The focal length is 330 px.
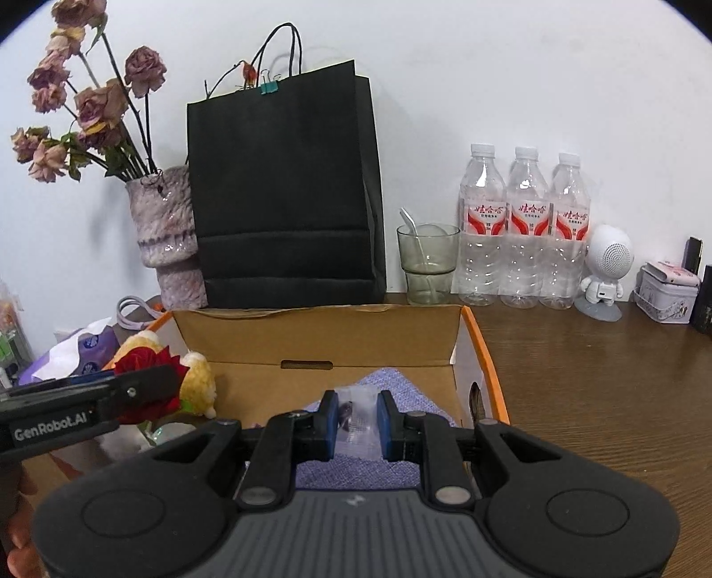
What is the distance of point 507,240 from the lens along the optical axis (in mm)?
400

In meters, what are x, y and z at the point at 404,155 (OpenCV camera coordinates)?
(0.067, -0.234, 0.424)

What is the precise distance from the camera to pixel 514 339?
37.2cm

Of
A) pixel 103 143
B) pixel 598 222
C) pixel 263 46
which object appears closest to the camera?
pixel 103 143

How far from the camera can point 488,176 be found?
37.7 centimetres

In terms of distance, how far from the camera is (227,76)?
382mm

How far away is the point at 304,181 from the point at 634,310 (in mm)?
538

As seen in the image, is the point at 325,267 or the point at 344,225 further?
the point at 325,267

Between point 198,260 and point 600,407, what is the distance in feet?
1.907

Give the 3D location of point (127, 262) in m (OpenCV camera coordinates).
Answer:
(-0.534, -0.134, 0.625)

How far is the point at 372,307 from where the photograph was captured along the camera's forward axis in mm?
313

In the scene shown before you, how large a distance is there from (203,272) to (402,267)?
28.8 centimetres

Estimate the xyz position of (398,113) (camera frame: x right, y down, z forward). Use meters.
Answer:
(0.059, -0.290, 0.395)

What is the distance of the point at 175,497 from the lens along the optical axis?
50 millimetres

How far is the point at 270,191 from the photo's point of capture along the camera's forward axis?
0.379m

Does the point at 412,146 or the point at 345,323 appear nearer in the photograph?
the point at 345,323

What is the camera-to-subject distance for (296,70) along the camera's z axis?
38.2cm

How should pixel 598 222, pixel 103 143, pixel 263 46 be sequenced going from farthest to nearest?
pixel 598 222 > pixel 263 46 > pixel 103 143

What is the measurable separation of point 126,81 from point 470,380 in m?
0.533

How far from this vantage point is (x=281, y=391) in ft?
1.057

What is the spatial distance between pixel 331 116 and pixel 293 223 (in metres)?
0.140

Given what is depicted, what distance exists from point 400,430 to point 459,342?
0.732 ft

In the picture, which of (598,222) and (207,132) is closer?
(207,132)
